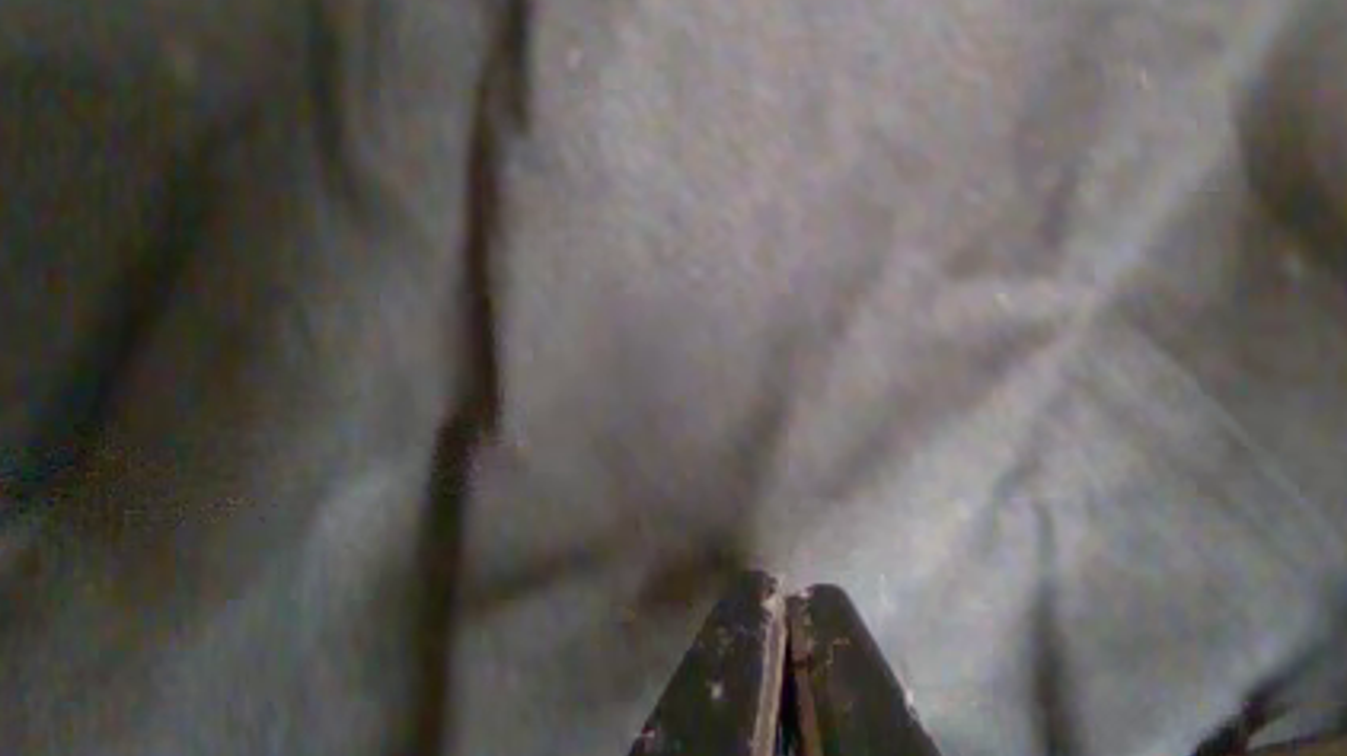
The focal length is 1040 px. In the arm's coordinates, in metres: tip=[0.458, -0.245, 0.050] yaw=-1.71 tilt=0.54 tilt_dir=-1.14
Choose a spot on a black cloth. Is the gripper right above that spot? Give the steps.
Black cloth: pixel (975, 148)
Going straight down, the gripper lands at: (660, 495)
Offset right in the picture: about 0.051 m
Offset up in the picture: about 0.039 m
Picture right, in the arm's axes = (cos(yaw), sin(yaw)) = (cos(-1.71), sin(-1.71)) = (-0.139, -0.990)
Picture up, in the arm's axes = (-sin(yaw), cos(yaw)) = (0.990, -0.139)
Move = offset right * picture right + offset up * picture up = 0.051 * (-0.139, -0.990) + 0.039 * (0.990, -0.139) = (0.032, -0.056) m
Target = tip + move = (0.458, -0.245) + (0.032, -0.056) = (0.490, -0.301) m
Length of the move = sqrt(0.032^2 + (-0.056)^2) = 0.064 m
Lined up (within 0.02 m)? 0.064 >= 0.02, so no
